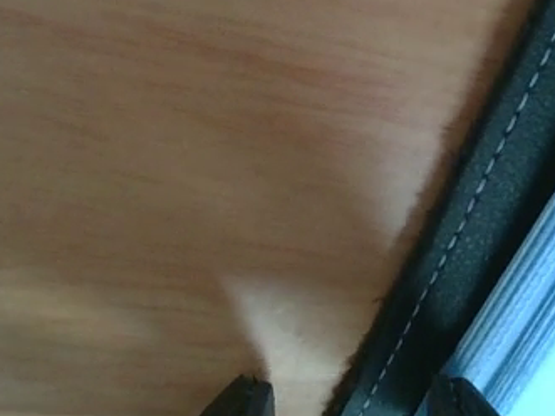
What's the z-distance of the spot at pixel x=171, y=220 from the camera?
=> roughly 0.081 m
Looking at this photo, what's the depth of the spot at pixel x=128, y=395?
=> roughly 0.093 m
what is distance of the spot at pixel x=277, y=270 to the camera
=> roughly 0.087 m
How far from the camera would you say the spot at pixel x=57, y=205 is?
=> roughly 0.077 m
Depth of the spot at pixel x=74, y=368 from the viewer?
=> roughly 0.090 m
How far from the camera would you say the spot at pixel x=213, y=160 is?
=> roughly 0.077 m
Camera distance of the spot at pixel x=126, y=376?
=> roughly 0.092 m
Checking: how far is the spot at pixel x=126, y=376 from the spot at pixel x=213, y=160?
=> roughly 0.034 m
